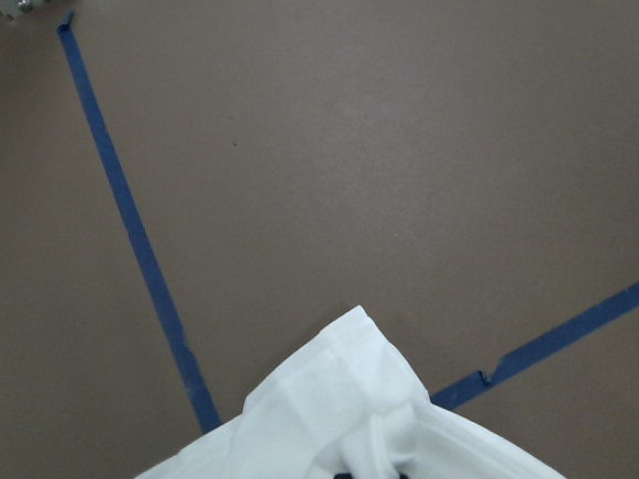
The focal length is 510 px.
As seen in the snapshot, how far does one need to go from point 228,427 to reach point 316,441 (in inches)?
2.00

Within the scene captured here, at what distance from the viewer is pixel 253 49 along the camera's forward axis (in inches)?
13.54

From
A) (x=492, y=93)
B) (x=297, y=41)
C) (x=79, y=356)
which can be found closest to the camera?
(x=79, y=356)

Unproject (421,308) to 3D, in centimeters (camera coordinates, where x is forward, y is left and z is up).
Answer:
(25.9, -5.2, -3.5)

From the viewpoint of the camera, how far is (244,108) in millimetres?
325

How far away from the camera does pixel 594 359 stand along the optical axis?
239mm

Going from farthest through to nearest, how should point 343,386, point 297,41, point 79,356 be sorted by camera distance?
1. point 297,41
2. point 79,356
3. point 343,386

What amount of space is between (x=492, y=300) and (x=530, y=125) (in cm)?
11.1

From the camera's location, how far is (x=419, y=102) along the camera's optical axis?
1.019 ft

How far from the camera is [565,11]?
32.6 cm

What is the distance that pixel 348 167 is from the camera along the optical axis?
29.8cm

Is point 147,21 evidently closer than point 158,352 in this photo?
No

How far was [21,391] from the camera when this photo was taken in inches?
10.48

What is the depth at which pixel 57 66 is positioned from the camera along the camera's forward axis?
0.359 meters

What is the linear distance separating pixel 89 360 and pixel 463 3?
31.9 cm

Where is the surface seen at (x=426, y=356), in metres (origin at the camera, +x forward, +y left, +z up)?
(0.249, -0.052, -0.057)

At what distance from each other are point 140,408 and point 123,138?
16.8 centimetres

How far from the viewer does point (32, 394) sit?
265 mm

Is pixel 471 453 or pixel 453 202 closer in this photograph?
pixel 471 453

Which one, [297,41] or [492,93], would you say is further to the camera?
[297,41]

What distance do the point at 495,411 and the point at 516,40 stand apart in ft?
0.751

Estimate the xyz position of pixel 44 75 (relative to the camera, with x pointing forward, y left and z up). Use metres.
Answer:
(0.358, 0.193, 0.116)

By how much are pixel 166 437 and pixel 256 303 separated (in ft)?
0.254
